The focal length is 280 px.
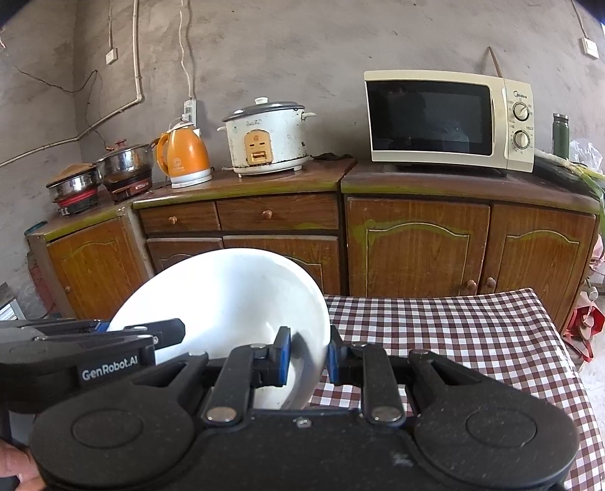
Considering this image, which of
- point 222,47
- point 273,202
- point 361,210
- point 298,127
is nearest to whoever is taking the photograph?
point 361,210

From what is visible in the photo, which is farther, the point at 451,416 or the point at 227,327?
the point at 227,327

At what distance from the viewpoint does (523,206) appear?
52.3 cm

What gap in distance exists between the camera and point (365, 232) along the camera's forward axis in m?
0.698

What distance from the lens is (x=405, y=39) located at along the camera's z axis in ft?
2.519

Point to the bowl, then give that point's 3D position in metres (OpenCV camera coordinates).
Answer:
(227, 298), at (-0.051, 0.023, 0.182)

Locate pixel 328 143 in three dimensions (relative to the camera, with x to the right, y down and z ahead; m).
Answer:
(0.099, -0.494, 1.070)

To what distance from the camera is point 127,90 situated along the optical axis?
117.6 centimetres

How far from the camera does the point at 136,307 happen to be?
0.161 metres

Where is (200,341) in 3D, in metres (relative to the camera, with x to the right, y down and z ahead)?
(-0.070, 0.052, 0.177)

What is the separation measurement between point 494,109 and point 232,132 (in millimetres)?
755

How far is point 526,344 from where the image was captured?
0.413m

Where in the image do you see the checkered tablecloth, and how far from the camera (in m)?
(454, 340), 0.476 m

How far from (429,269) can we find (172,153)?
0.931m

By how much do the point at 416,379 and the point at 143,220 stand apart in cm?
107.5

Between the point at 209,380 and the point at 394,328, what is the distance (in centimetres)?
50.7

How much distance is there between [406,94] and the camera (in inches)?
22.31

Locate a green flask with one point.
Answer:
(560, 134)

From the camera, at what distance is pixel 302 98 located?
3.319 ft

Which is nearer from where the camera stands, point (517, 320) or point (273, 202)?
point (517, 320)
